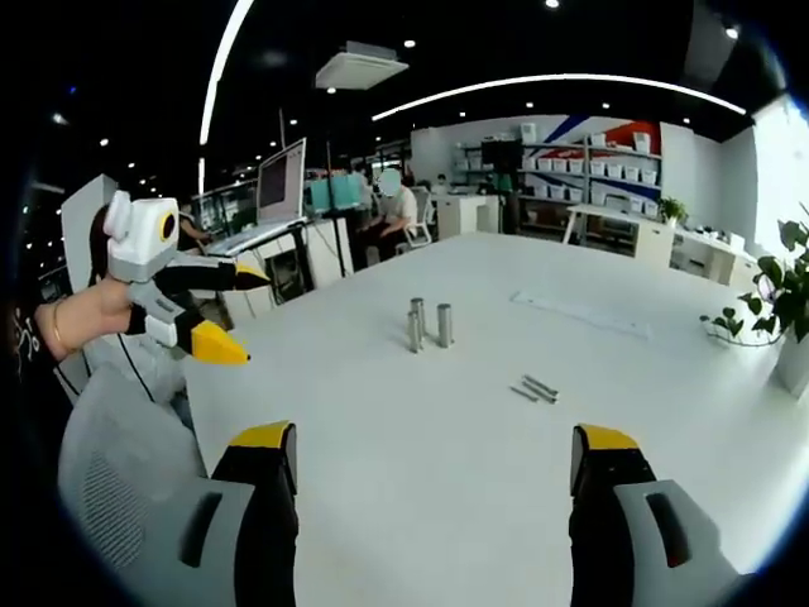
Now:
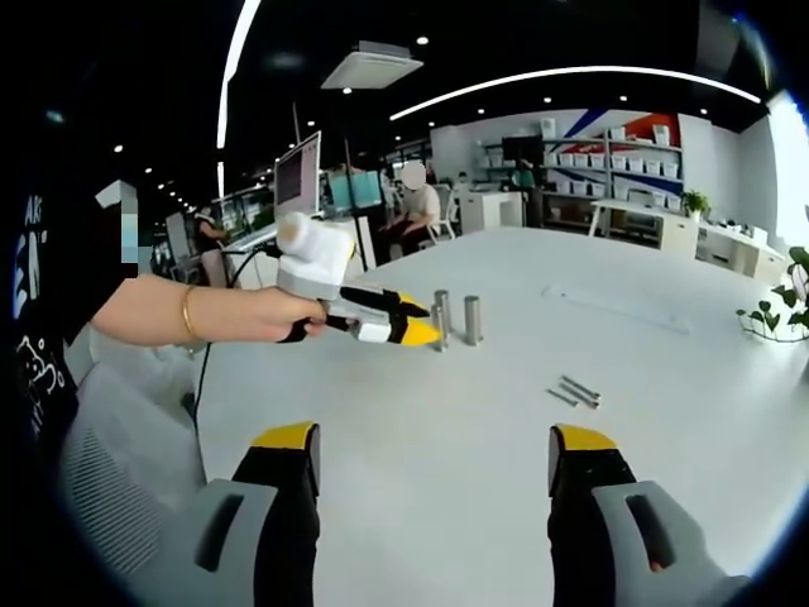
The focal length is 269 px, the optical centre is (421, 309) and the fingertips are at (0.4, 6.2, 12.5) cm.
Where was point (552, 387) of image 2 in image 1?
[515, 385]
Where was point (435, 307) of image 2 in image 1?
[411, 314]
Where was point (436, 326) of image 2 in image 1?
[412, 331]
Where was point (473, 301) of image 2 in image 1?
[446, 308]
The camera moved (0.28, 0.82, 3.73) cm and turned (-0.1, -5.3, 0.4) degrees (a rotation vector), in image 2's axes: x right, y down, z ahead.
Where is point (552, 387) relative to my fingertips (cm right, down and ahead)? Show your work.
In image 1: (515, 385)
Lens distortion: too large to triangulate
Estimated depth ≈ 25.7 cm
Right of the camera ≈ 14.1 cm
Down from the camera ≈ 8.4 cm
From the fingertips = (right, down, depth) - fingertips = (14.1, 8.4, 25.7) - (0.4, 6.2, 12.5) = (13.7, 2.2, 13.2) cm
Would the fingertips close on that exact spot? no
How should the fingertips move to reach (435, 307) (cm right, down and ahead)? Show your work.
In image 1: (411, 314)
Lens distortion: small
With the camera's turn undone = (411, 314) rotated by (0.1, 5.3, -0.4) degrees = (436, 314)
Shift in y = 314 - 307 = 7 px, too small to triangulate
Estimated depth ≈ 36.8 cm
Right of the camera = (x - centre x) * depth / focal length = (435 - 421) * 36.8 / 269 = 1.9 cm
Down from the camera = (y - centre y) * depth / focal length = (307 - 309) * 36.8 / 269 = -0.3 cm
From the fingertips = (right, down, depth) - fingertips = (1.9, -0.3, 36.8) - (0.4, 6.2, 12.5) = (1.5, -6.5, 24.3) cm
Would the fingertips close on that exact spot? no
